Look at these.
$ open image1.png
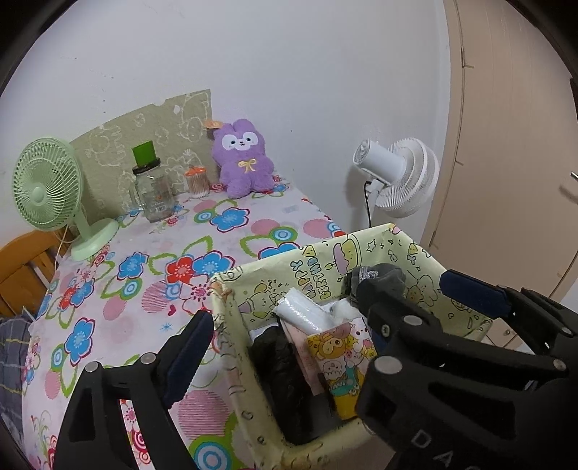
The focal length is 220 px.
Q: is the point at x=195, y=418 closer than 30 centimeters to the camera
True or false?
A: true
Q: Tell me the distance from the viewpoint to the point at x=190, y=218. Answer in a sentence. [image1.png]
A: The point at x=190, y=218 lies at roughly 45.2 centimeters from the camera.
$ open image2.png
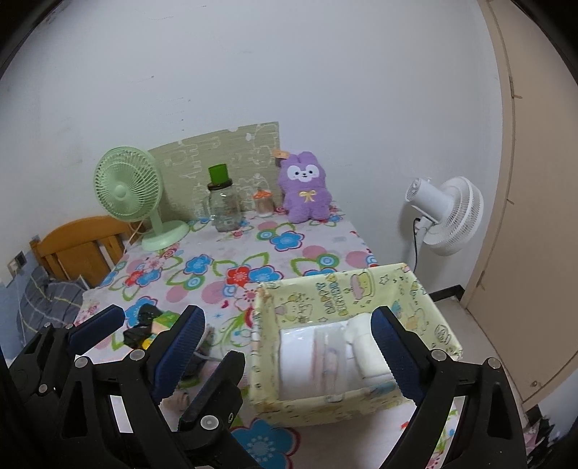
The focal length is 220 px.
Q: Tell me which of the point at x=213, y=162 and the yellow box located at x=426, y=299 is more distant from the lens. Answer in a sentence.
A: Comparing how far the point at x=213, y=162 and the yellow box located at x=426, y=299 are from the camera, the farther is the point at x=213, y=162.
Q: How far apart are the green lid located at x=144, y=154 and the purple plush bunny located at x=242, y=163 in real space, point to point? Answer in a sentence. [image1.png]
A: The estimated distance from the purple plush bunny located at x=242, y=163 to the green lid located at x=144, y=154 is 23.3 centimeters.
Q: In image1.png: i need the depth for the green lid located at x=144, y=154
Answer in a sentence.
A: The estimated depth of the green lid located at x=144, y=154 from the camera is 37.4 centimeters.
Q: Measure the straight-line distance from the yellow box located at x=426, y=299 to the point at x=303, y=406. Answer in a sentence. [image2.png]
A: The straight-line distance between the yellow box located at x=426, y=299 and the point at x=303, y=406 is 17.2 centimeters.
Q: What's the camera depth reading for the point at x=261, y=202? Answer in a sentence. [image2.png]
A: The picture puts the point at x=261, y=202 at a depth of 65.1 centimeters.
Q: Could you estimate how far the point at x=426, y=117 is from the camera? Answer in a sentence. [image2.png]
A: The point at x=426, y=117 has a depth from the camera of 59.6 centimeters.
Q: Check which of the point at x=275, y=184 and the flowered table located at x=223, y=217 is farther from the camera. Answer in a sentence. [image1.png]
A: Comparing how far the point at x=275, y=184 and the flowered table located at x=223, y=217 are from the camera, the farther is the point at x=275, y=184.
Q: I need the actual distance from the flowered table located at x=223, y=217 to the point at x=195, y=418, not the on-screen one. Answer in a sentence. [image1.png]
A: The vector from the flowered table located at x=223, y=217 to the point at x=195, y=418 has a length of 37.4 centimeters.
